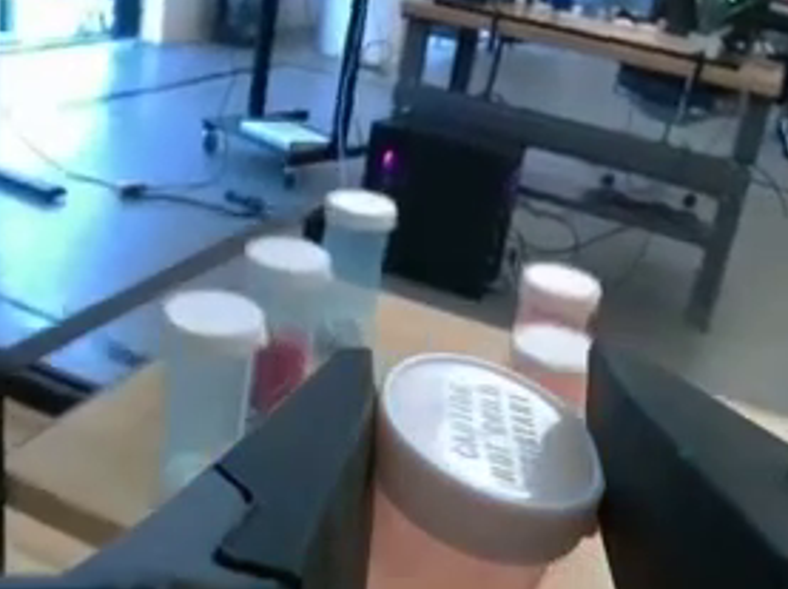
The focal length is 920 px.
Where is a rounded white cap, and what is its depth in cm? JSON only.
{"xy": [359, 211], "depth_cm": 34.5}
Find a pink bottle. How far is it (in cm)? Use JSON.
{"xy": [485, 453], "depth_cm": 9.2}
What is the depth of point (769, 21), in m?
3.266
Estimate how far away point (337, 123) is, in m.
3.887
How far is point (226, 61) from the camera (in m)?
5.482
